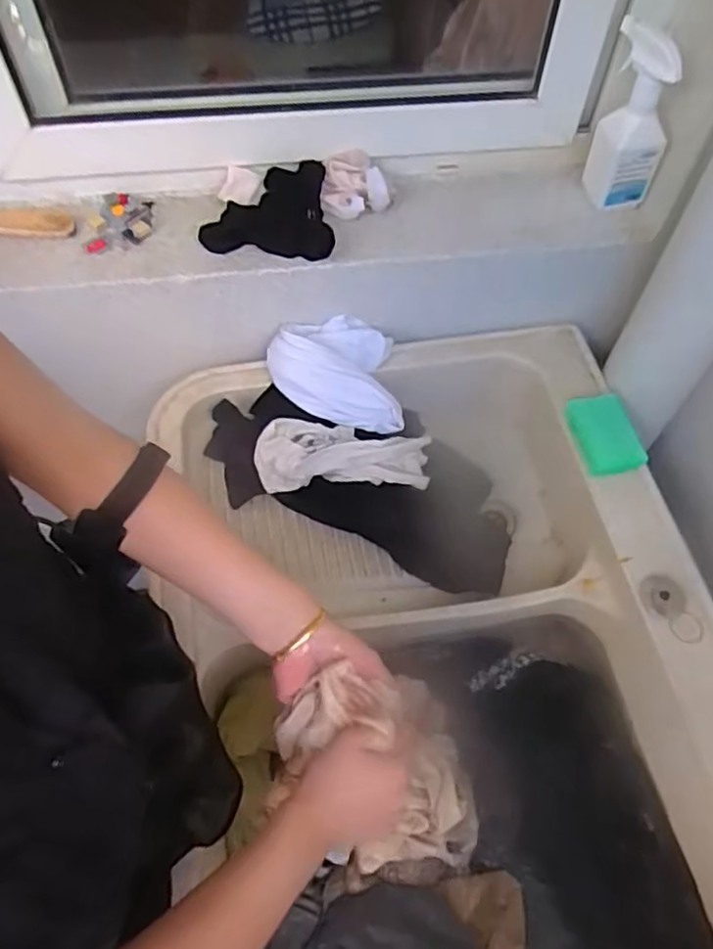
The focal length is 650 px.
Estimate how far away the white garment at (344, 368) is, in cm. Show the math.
Edge pixels: (266, 352), (389, 352)
Physical size ≈ 15.8 cm
Size in pixels = 389 - 266 = 123 px
Depth = focal length · physical size / size in pixels = 650 · 15.8 / 123 = 83.5 cm
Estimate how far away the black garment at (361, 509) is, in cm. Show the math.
Edge pixels: (211, 417), (503, 578)
Physical size ≈ 41.5 cm
Size in pixels = √((503 - 211)² + (578 - 417)²) = 333 px
Depth = focal length · physical size / size in pixels = 650 · 41.5 / 333 = 81.0 cm
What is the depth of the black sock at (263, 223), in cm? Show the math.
Edge pixels: (198, 232), (333, 231)
Physical size ≈ 16.3 cm
Size in pixels = √((333 - 198)² + (232 - 231)²) = 135 px
Depth = focal length · physical size / size in pixels = 650 · 16.3 / 135 = 78.5 cm
